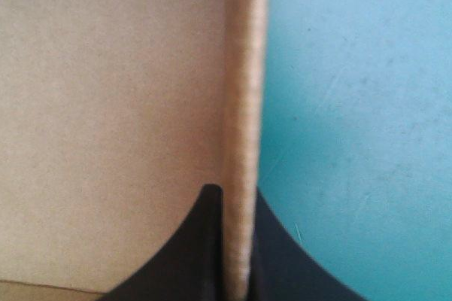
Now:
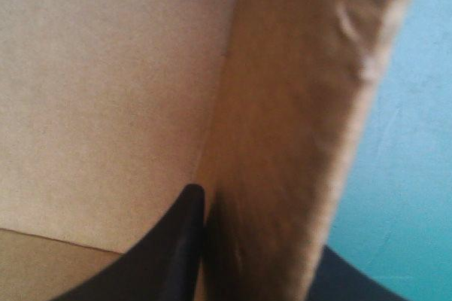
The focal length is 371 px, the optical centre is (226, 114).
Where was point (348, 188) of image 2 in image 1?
hidden
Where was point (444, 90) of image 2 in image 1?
[412, 180]
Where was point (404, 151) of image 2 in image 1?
[373, 238]
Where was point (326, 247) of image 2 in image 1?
on the gripper
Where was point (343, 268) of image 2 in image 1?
on the gripper
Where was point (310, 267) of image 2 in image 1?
on the gripper
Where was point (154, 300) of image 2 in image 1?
on the gripper
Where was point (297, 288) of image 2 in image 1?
on the gripper
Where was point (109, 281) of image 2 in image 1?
on the gripper
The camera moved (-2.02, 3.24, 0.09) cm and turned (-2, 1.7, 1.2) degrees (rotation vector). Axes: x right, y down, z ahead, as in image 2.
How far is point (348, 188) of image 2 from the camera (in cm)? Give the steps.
Match in image 1: hidden, so can't triangulate
Estimated depth ≈ 18.2 cm
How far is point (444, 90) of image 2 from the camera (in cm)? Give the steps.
Match in image 1: (412, 180)
Lens distortion: small
Corrected for the turn = (412, 180) rotated by (2, -1.7, -1.2) degrees = (399, 162)
Shift in y = 162 − 90 = 72 px
Pixels from centre = 162 − 114 = 48 px
Depth = (focal length × move down − pixels from centre × move ahead) ÷ shift = (371 × 3.24 − 48 × 0.09) ÷ 72 = (1202.04 − 4.32) ÷ 72 = 1197.72 ÷ 72 = 16.6 cm
